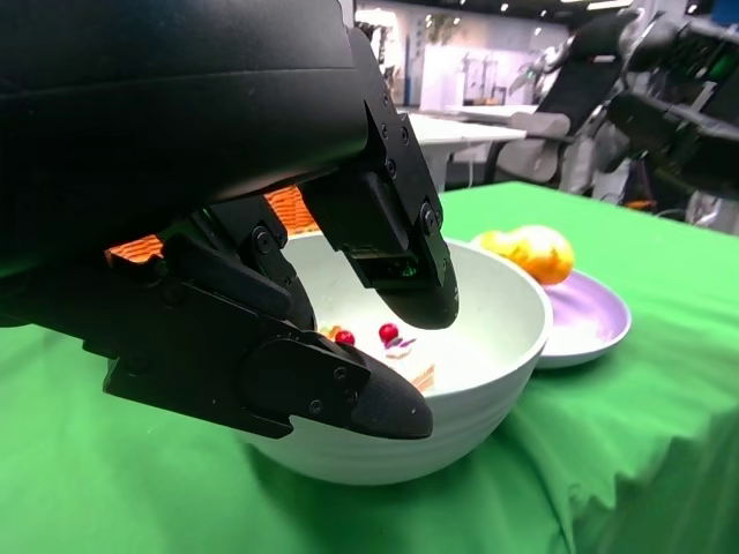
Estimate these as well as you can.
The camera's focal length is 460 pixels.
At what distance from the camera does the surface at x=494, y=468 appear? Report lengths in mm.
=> 258mm
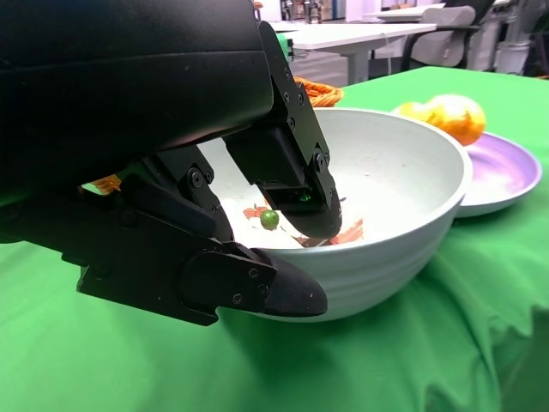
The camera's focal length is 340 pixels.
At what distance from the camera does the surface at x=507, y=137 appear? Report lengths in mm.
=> 431mm
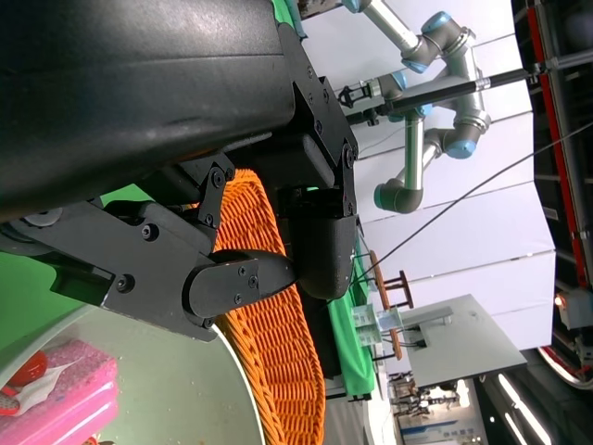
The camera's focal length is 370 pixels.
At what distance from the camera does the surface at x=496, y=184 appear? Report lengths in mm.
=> 1892mm
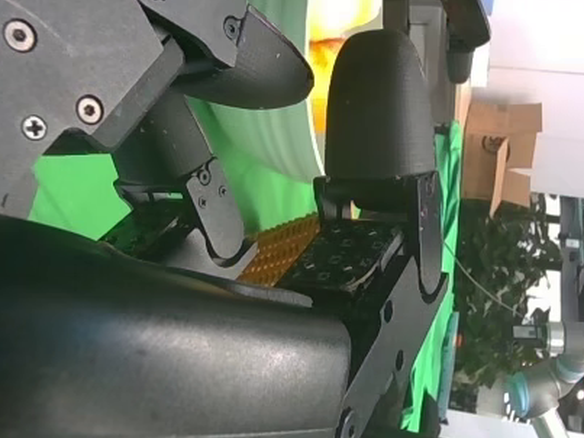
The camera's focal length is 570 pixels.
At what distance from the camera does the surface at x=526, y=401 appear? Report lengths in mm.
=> 1496mm
